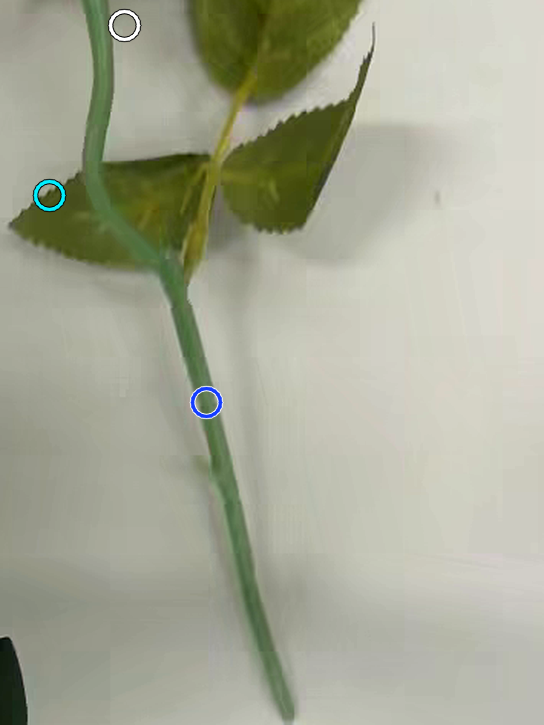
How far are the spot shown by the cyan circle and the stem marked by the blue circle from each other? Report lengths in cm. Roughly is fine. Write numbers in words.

seven centimetres

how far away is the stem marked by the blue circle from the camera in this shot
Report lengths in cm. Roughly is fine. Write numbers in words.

eighteen centimetres

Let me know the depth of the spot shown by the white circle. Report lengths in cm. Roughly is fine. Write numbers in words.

fifteen centimetres

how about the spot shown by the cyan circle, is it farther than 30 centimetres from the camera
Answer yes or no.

no

